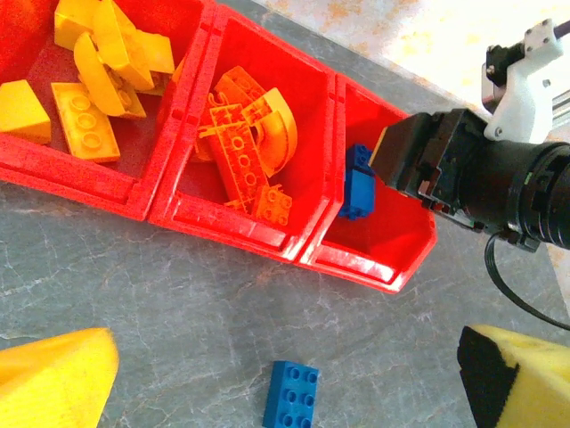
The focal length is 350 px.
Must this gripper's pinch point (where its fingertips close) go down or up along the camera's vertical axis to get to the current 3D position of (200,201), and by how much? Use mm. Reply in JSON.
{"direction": "up", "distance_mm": 45}

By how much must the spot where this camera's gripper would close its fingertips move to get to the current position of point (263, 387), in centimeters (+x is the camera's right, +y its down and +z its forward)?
(-1.5, 10.1, 18.1)

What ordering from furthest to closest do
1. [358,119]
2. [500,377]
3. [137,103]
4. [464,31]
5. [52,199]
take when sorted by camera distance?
[464,31] → [358,119] → [137,103] → [52,199] → [500,377]

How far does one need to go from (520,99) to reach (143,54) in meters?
0.274

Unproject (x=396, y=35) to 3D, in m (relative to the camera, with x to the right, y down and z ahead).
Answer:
(0.175, -0.271, 0.524)

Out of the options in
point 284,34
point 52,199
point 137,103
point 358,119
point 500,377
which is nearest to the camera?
point 500,377

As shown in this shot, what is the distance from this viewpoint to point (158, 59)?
11.28 inches

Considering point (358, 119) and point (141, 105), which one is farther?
point (358, 119)

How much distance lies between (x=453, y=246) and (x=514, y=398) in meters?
0.437

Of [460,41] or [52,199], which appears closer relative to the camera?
[52,199]

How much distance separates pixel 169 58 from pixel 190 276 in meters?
0.181

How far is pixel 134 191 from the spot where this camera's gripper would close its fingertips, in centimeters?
17.4

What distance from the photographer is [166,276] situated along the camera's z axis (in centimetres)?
26.6

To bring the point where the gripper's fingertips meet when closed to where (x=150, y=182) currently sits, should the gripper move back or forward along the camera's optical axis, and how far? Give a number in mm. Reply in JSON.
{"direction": "forward", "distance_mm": 134}

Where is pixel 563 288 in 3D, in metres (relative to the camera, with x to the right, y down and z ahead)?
(0.483, 0.126, 0.593)

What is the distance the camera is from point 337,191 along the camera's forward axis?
274mm

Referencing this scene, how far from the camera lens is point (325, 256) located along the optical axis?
0.297 m

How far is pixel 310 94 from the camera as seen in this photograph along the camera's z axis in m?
0.336

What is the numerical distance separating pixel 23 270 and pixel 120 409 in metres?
0.109

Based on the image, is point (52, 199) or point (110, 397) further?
point (52, 199)

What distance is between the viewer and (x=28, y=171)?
0.213 m

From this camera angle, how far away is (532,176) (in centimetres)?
19.5

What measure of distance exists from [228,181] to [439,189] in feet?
0.526

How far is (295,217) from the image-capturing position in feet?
0.950

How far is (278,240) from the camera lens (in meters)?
0.280

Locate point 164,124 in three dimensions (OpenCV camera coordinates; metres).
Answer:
(-0.075, -0.058, 0.226)

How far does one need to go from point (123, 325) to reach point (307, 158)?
19.3cm
